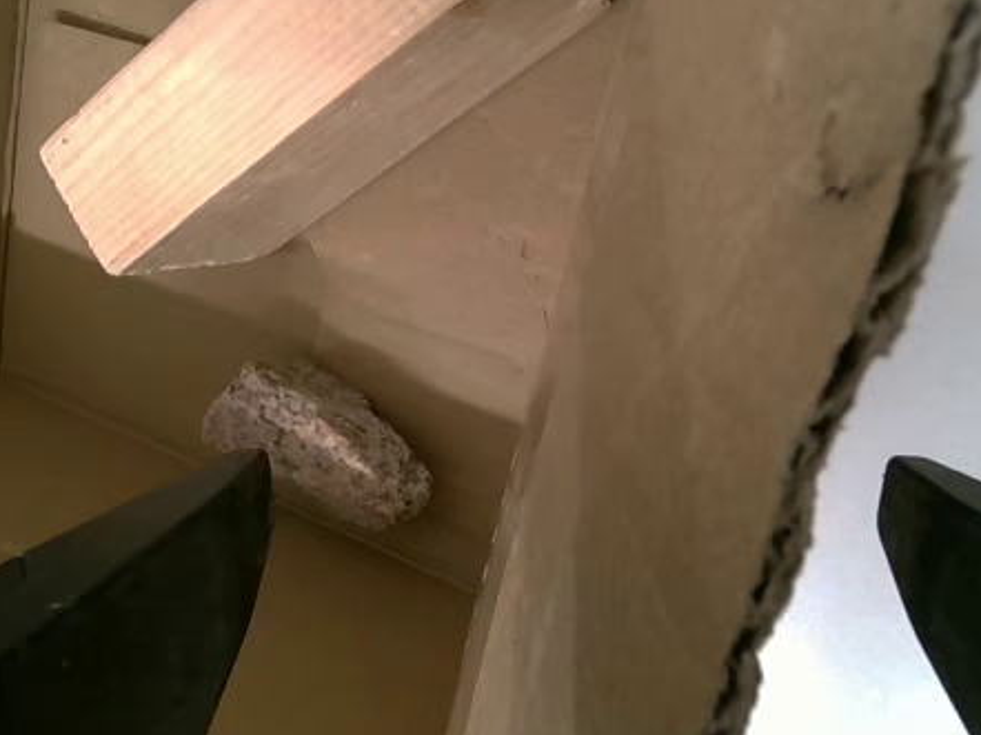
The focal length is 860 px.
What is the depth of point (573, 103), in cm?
21.6
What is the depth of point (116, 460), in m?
0.27
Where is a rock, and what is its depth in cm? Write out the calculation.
Location: (338, 456)
Endpoints: (228, 385), (425, 502)
Size in pixels = √((425 - 228)² + (502 - 385)²) = 229 px
Real size ≈ 6.4 cm
Depth = focal length · real size / size in pixels = 860 · 6.4 / 229 = 24.0 cm
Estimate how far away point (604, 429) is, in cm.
8.1
